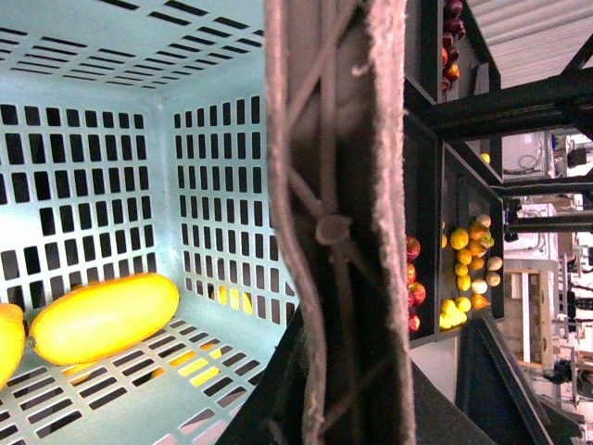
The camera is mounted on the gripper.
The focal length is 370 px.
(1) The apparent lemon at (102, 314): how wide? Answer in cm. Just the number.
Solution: 5.8
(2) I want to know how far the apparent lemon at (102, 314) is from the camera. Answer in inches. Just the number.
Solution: 10.8
